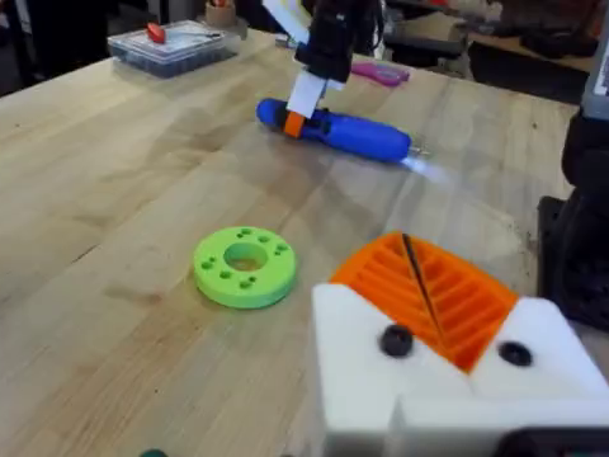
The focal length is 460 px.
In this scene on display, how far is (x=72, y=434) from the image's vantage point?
0.277 metres

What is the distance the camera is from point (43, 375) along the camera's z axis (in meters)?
0.305

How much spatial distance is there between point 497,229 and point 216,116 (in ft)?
1.314

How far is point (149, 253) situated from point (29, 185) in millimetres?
169

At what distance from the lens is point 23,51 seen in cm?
245.9

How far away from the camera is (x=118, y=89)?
687 mm

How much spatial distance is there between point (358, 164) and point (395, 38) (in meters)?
1.001

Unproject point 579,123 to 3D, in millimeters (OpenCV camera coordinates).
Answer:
(229, -87, 393)

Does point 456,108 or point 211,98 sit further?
point 456,108

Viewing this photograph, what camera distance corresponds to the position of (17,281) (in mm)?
368

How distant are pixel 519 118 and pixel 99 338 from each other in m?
0.729

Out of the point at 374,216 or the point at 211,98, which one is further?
the point at 211,98

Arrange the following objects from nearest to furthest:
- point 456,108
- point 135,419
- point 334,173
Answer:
point 135,419, point 334,173, point 456,108

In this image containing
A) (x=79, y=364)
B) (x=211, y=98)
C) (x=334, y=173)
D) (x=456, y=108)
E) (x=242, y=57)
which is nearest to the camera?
(x=79, y=364)

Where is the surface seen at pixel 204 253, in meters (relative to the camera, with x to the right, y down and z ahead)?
(-0.086, 0.021, 0.395)

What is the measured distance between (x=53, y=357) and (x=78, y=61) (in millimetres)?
2498

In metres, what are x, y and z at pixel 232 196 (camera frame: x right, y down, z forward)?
(-0.078, -0.035, 0.502)

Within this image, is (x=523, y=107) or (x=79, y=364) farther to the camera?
(x=523, y=107)

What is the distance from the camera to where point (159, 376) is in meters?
0.317

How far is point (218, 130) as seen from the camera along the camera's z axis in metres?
0.621

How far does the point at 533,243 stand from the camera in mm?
501

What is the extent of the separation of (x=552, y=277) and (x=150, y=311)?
355 mm

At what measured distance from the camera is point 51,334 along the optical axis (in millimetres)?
332
